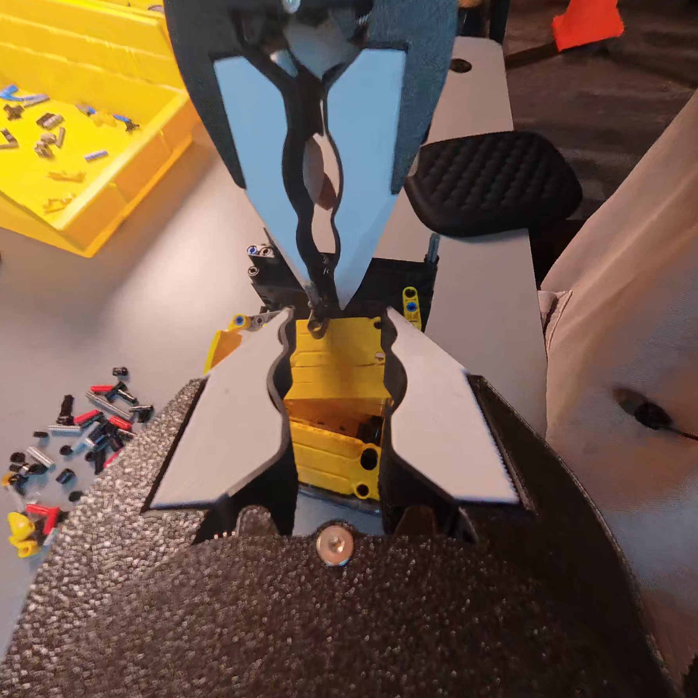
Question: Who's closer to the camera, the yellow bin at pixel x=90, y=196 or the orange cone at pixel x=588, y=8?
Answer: the yellow bin

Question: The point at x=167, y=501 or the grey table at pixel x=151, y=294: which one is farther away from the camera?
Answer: the grey table at pixel x=151, y=294

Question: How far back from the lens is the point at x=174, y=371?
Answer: ~26.1 centimetres

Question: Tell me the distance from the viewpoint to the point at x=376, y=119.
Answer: ~10.4 centimetres

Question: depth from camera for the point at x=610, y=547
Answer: ~5.7 centimetres

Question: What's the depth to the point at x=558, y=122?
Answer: ~150.3 centimetres

